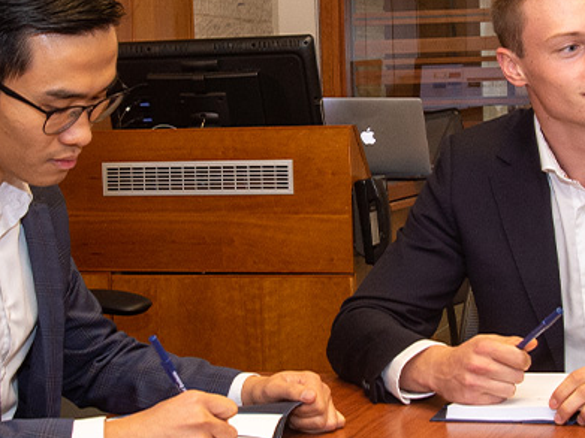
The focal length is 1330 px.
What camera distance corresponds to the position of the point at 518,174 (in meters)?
2.14

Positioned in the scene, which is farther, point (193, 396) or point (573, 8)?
point (573, 8)

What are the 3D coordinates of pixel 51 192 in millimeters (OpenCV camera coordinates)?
(-354, -39, 1974)

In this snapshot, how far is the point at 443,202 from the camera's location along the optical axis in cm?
219

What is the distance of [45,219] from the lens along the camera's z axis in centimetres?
190

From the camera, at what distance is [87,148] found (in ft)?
10.2

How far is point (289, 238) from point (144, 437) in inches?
63.1

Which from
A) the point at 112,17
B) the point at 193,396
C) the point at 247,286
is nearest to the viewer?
the point at 193,396

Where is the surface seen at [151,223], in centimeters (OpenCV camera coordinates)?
(-32, 1, 308)

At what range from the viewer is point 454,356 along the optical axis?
5.53ft

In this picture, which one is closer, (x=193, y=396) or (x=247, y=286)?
(x=193, y=396)

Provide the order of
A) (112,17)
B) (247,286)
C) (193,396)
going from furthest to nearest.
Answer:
1. (247,286)
2. (112,17)
3. (193,396)

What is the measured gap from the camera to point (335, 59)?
549 centimetres

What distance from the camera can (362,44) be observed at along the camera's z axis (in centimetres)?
548

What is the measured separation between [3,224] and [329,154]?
3.76 ft

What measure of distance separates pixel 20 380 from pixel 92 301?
8.5 inches

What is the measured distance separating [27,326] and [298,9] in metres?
3.78

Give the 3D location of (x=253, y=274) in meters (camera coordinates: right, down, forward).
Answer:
(-0.09, 0.13, 3.01)

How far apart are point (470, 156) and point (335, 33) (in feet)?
11.0

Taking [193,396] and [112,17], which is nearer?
[193,396]

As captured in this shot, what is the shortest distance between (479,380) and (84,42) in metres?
0.72

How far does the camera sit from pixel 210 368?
1.88 metres

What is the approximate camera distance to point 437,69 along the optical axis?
5.40 metres
